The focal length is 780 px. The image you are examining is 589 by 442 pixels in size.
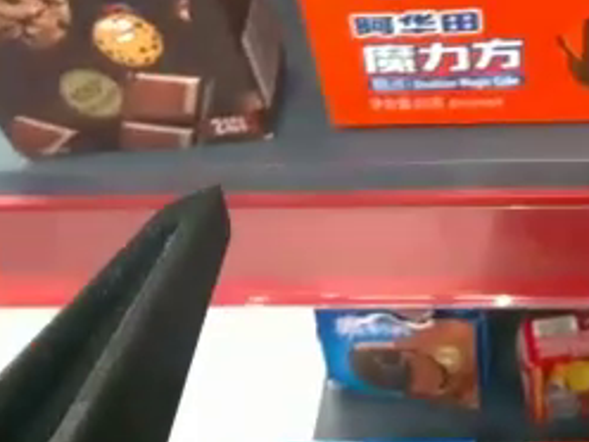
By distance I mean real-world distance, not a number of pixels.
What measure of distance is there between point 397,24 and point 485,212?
0.044 meters

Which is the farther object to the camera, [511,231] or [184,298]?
[511,231]

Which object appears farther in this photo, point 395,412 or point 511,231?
point 395,412

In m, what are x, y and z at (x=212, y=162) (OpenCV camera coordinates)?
(-0.018, -0.014, 0.196)

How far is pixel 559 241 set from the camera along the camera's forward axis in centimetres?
17.1

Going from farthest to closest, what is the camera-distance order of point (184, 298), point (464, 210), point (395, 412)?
point (395, 412) > point (464, 210) > point (184, 298)

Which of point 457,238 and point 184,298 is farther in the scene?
point 457,238

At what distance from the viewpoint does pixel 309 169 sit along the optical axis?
0.186 m

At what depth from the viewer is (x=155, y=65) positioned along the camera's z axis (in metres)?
0.182

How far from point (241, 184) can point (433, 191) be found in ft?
0.150

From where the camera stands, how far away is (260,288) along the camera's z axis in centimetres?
20.2

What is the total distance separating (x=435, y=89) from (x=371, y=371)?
36.2cm

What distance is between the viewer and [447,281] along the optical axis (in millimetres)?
185

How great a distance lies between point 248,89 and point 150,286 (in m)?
0.088

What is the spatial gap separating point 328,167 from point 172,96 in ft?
0.126

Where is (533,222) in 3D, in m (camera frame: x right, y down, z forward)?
(0.053, 0.000, 0.169)

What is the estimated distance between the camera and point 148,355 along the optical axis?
102mm

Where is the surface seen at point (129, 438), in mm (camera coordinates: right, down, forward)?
(-19, 26, 97)

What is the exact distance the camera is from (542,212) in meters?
0.167

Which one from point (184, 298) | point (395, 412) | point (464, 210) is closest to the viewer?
point (184, 298)

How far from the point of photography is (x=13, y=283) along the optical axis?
21.6 cm

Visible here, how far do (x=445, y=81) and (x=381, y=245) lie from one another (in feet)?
0.134

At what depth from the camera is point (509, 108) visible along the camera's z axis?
0.171 meters
